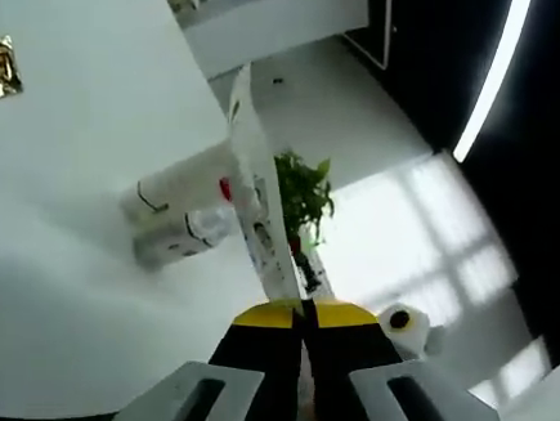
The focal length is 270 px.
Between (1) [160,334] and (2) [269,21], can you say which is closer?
(1) [160,334]

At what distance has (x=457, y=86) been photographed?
90.02 inches

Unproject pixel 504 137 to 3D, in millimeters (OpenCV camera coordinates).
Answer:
(2202, -663, 1937)

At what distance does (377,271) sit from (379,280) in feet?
0.269

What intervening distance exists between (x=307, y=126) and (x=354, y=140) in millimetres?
543

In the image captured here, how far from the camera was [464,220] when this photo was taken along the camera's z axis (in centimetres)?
221.2

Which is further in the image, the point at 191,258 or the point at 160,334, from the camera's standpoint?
the point at 191,258

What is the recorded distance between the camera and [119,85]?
0.345 m

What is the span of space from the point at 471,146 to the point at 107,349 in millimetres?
2702

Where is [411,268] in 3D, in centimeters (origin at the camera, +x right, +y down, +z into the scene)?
(115.1, 53.8, 218.6)

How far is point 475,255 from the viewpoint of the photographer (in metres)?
2.070

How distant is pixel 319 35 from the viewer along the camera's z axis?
256.0cm

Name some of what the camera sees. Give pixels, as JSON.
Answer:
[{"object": "flat green-printed pouch", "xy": [255, 202]}, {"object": "white table", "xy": [52, 289]}]

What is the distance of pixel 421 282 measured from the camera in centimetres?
211.7

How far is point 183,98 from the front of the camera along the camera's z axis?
69.5 cm

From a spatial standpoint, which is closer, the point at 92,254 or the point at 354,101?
the point at 92,254

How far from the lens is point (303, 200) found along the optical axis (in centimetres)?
111.4

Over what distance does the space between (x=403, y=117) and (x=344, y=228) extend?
58.36 inches
